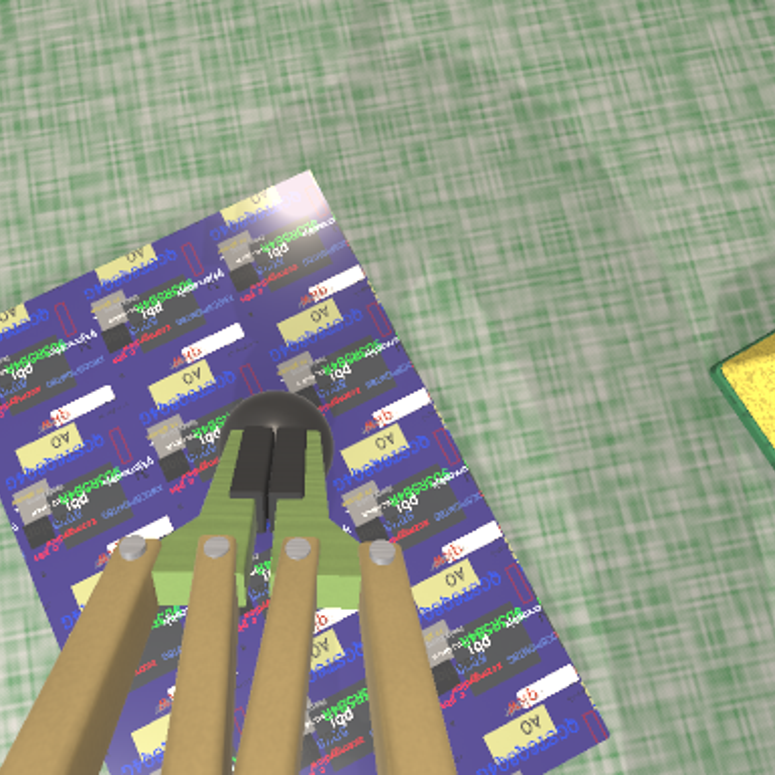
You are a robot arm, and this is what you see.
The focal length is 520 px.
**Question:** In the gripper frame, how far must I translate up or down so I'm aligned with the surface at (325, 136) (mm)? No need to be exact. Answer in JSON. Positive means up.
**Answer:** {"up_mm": 57}

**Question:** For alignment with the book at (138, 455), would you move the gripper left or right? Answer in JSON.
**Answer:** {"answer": "left"}

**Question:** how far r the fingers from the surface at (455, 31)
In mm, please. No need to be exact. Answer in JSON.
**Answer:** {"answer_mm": 227}

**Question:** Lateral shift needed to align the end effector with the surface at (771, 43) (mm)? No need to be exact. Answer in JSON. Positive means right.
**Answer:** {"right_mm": 220}

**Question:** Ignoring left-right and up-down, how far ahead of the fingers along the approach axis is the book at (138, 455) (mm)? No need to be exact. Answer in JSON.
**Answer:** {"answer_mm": 51}

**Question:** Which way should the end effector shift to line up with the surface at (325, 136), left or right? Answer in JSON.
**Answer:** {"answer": "right"}

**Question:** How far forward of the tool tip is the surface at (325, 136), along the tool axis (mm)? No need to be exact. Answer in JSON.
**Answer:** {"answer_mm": 157}

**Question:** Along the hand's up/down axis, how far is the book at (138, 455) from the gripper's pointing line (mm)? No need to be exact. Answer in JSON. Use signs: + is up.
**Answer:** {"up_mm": -44}

